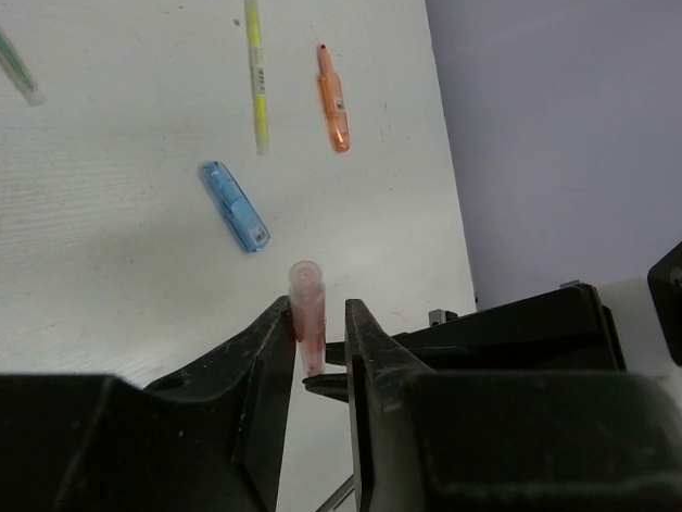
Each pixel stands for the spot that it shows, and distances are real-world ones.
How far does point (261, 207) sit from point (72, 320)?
183 millimetres

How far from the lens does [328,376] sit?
18.8 cm

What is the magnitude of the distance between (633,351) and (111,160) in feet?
1.08

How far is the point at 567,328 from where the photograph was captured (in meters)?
0.18

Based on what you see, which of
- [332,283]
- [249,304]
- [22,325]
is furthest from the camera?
[332,283]

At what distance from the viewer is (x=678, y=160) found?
0.57 meters

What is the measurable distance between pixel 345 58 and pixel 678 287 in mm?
437

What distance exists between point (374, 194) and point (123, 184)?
0.999ft

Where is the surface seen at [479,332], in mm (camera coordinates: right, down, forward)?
(61, 34, 189)

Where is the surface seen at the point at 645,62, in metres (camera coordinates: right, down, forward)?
(0.404, -0.256, 0.567)

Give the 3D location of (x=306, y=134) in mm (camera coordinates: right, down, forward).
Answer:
(-36, -128, 449)

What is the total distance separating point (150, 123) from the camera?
1.059ft

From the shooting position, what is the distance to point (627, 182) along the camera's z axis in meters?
0.61

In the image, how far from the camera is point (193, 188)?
0.35m

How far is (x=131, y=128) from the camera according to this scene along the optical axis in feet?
1.02

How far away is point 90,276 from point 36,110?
0.11 metres

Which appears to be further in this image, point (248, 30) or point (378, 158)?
point (378, 158)

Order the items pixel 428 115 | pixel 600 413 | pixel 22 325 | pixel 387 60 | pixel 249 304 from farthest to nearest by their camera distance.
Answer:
pixel 428 115, pixel 387 60, pixel 249 304, pixel 22 325, pixel 600 413

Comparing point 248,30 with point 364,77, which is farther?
point 364,77

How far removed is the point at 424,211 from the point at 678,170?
0.34 m

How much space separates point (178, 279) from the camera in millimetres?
334

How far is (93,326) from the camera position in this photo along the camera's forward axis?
28.6cm

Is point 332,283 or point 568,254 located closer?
point 332,283
